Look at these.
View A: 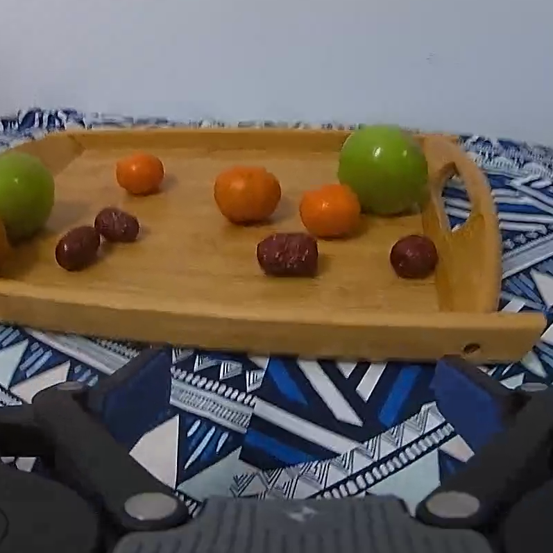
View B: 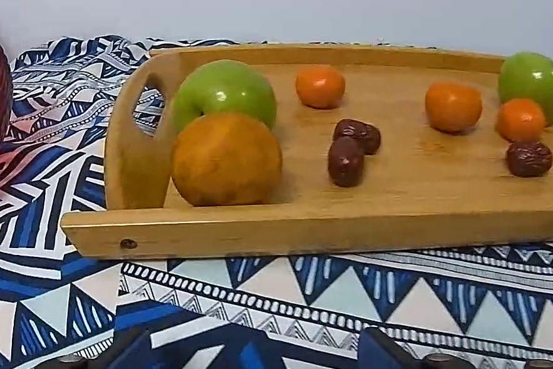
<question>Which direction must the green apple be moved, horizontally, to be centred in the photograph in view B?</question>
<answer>Left.</answer>
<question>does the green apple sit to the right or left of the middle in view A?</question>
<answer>Right.</answer>
